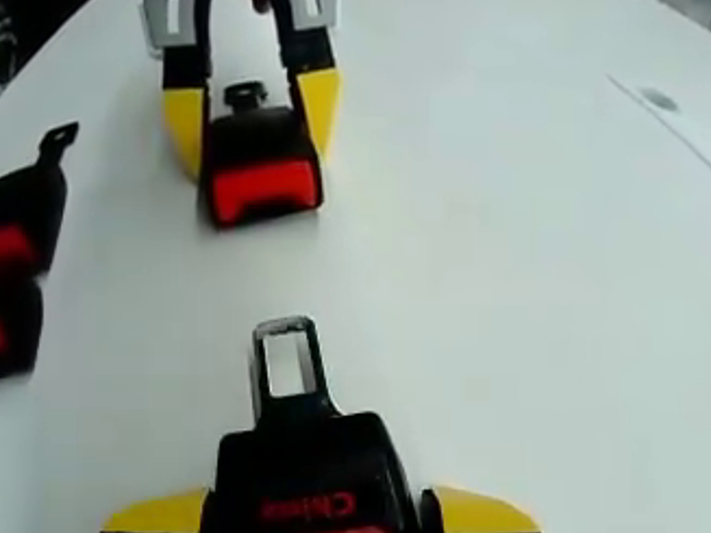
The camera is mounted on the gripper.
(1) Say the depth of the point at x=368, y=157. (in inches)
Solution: 9.6
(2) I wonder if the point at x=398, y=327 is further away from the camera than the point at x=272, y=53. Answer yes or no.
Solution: No.
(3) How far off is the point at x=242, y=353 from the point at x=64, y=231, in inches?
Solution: 5.1
